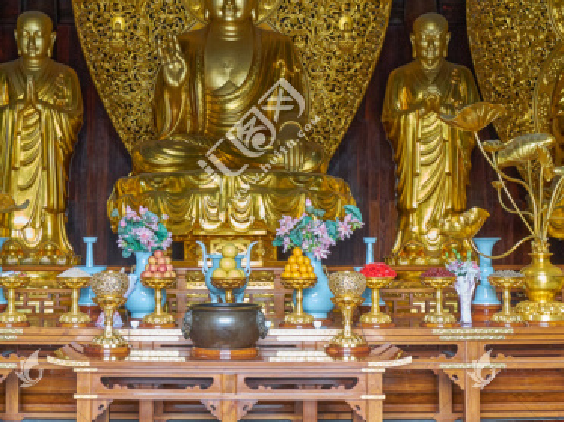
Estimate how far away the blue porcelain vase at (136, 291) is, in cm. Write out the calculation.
Edges: (140, 250), (139, 318)
Real span ≈ 32.6 cm
Apparent span = √((140 − 139)² + (318 − 250)²) = 68 px
Focal length ≈ 950 px
Distance = focal length × real span / apparent span = 950 × 32.6 / 68 = 455.4 cm
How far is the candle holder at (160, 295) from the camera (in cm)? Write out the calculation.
Edges: (159, 276), (159, 327)
Real span ≈ 23.3 cm
Apparent span = 327 − 276 = 51 px
Distance = focal length × real span / apparent span = 950 × 23.3 / 51 = 434.0 cm
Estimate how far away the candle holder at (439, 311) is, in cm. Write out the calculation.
Edges: (430, 271), (430, 326)
Real span ≈ 24.1 cm
Apparent span = 326 − 271 = 55 px
Distance = focal length × real span / apparent span = 950 × 24.1 / 55 = 416.3 cm
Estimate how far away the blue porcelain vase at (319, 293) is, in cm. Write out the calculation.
Edges: (313, 256), (320, 319)
Real span ≈ 30.0 cm
Apparent span = √((320 − 313)² + (319 − 256)²) = 63 px
Distance = focal length × real span / apparent span = 950 × 30.0 / 63 = 452.4 cm
